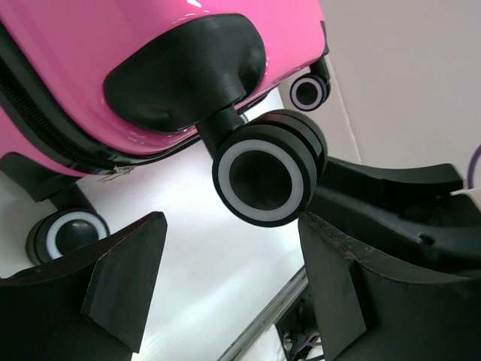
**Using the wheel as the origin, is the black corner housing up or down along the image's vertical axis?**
up

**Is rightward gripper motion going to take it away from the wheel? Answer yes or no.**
no

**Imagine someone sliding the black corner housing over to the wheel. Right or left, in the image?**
right

